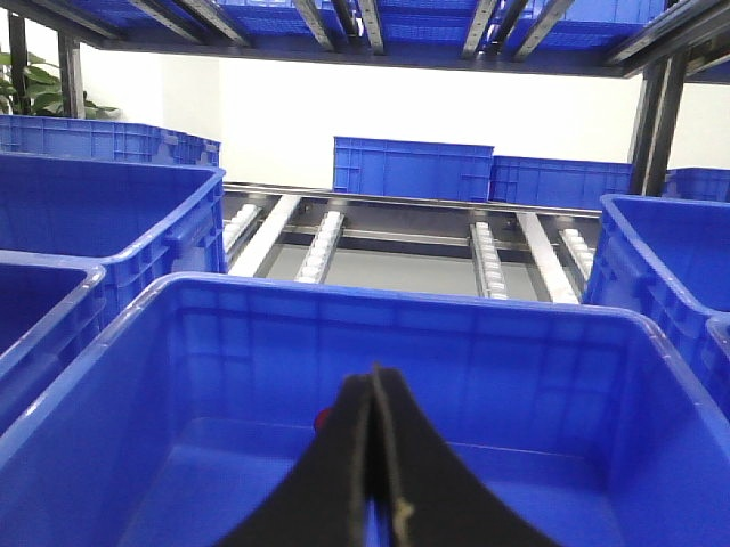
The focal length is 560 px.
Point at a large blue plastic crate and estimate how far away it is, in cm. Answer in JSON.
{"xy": [371, 165], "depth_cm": 143.9}
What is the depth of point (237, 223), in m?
1.050
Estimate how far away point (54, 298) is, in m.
0.513
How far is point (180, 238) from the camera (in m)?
0.623
